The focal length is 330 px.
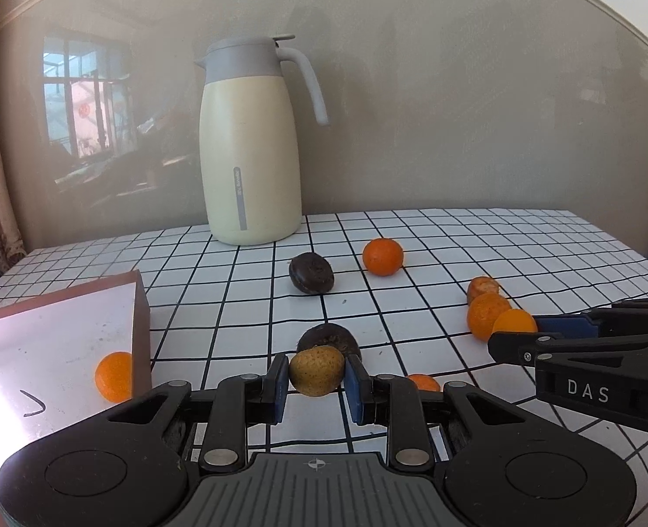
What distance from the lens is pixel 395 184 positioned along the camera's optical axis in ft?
1.766

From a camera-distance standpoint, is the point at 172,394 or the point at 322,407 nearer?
the point at 172,394

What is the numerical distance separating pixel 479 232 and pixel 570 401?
0.386m

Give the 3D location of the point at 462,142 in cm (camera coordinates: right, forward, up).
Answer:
(24.5, 51.5, 21.6)

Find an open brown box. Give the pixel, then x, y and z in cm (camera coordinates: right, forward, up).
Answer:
[55, 354], at (-24.4, 21.4, -7.8)

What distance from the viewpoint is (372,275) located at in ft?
1.110

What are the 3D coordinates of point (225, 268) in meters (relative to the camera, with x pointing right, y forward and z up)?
(-0.112, 0.362, -0.005)

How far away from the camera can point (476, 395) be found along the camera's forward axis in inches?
3.26

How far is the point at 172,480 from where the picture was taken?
4.7cm

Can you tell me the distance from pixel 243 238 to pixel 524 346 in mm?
340

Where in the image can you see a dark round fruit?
(330, 337)

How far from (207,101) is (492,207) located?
1.727 ft

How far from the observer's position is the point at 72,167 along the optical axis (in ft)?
1.490

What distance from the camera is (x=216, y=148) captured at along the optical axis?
14.26 inches

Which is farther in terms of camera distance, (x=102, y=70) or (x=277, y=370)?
(x=102, y=70)

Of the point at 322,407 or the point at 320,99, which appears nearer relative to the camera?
the point at 322,407

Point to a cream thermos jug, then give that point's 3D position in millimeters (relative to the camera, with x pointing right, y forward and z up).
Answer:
[250, 157], at (-86, 365, 125)

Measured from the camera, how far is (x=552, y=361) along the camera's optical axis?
0.106 meters

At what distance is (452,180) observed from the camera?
0.544 m

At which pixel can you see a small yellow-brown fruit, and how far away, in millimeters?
(317, 370), 135 millimeters

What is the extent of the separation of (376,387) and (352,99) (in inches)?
18.81
